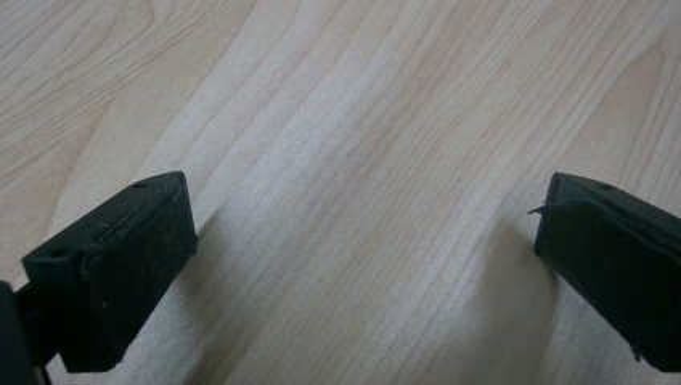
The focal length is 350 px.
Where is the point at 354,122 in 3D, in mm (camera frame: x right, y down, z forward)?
(4, -22, 111)

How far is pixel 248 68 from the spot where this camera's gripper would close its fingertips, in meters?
0.06

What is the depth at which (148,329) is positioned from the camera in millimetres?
87

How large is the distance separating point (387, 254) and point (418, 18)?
0.292 ft

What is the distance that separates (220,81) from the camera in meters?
0.12

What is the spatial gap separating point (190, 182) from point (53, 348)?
0.184ft

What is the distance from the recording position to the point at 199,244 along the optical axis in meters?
0.10

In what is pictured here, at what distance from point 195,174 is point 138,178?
0.02 metres

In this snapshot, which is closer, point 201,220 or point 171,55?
point 201,220

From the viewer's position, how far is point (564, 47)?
0.404 ft

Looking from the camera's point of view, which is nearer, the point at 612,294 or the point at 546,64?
the point at 612,294

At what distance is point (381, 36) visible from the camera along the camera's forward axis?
0.12m

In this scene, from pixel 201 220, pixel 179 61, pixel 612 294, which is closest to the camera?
pixel 612 294

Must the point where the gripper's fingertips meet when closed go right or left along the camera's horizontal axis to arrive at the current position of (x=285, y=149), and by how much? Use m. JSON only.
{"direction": "left", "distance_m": 0.027}

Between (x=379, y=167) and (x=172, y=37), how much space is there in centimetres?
8.9

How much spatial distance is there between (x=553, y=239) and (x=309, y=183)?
64mm

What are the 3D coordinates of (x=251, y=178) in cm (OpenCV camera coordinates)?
(-2.6, -0.4, 10.3)

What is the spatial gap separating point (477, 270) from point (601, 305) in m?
0.03

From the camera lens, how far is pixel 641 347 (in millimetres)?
62

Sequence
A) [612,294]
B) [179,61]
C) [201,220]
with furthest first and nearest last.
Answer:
[179,61] > [201,220] > [612,294]

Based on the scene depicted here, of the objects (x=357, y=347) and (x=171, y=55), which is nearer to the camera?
(x=357, y=347)

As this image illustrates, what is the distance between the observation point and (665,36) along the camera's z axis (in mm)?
125

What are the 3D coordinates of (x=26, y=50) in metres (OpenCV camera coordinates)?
(-0.110, -0.050, 0.122)

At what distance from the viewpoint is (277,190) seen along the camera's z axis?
10.2 cm

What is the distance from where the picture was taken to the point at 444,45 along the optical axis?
12.3 centimetres

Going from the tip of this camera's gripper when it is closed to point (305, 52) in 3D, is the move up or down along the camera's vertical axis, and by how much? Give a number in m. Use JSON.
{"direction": "up", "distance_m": 0.051}

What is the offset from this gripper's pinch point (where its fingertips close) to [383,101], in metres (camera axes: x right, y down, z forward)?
(0.004, -0.032, 0.002)
